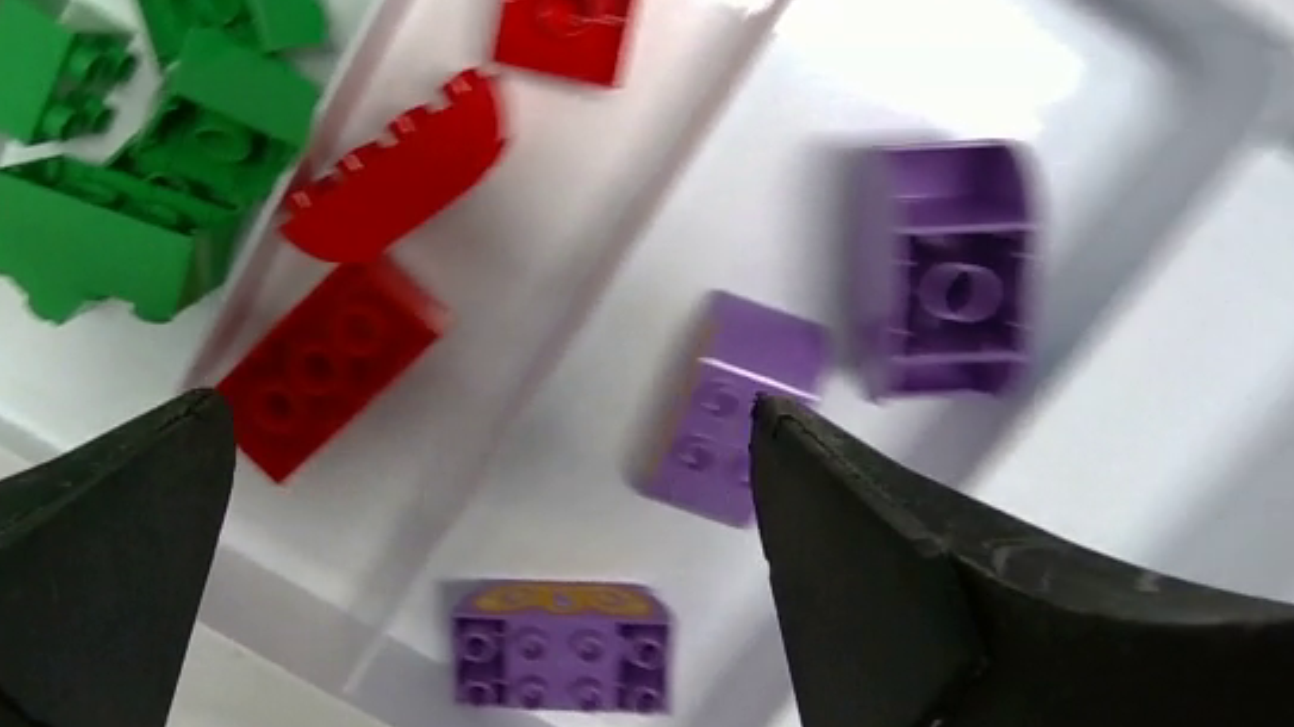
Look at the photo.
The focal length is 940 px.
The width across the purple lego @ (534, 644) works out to 3.6 cm.
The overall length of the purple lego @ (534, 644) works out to 6.1 cm.
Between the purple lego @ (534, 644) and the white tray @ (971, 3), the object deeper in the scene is the purple lego.
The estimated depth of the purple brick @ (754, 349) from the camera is 24.2 cm.
